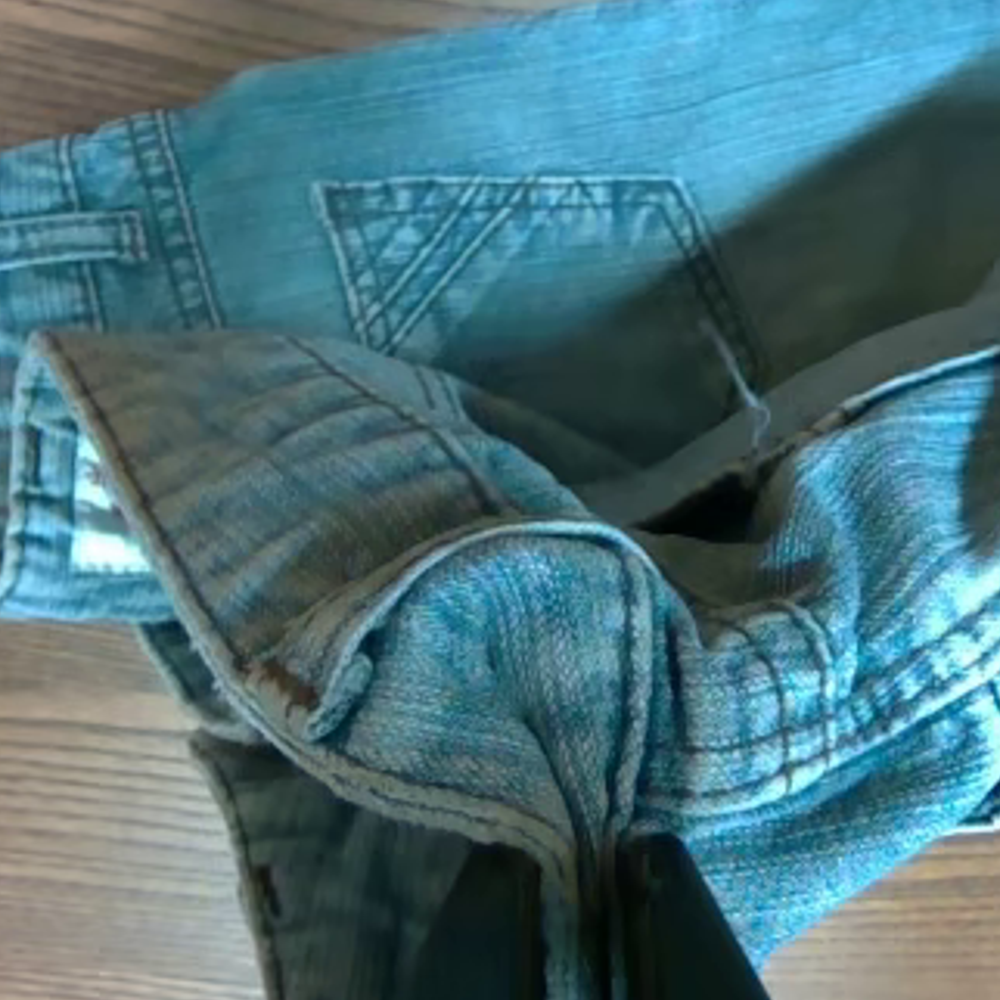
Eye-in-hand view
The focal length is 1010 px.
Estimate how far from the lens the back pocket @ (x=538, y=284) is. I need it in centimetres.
Approximately 29.2 centimetres.

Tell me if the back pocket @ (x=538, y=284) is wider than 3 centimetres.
Yes.

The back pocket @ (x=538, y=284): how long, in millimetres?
I'd guess 113 millimetres.

